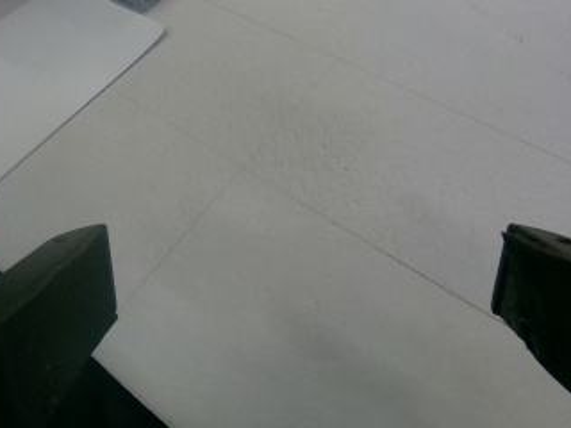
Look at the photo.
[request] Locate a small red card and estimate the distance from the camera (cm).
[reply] Not in this picture.
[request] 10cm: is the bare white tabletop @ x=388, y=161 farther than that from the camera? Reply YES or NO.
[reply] YES.
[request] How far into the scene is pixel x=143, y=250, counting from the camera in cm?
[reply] 17.6
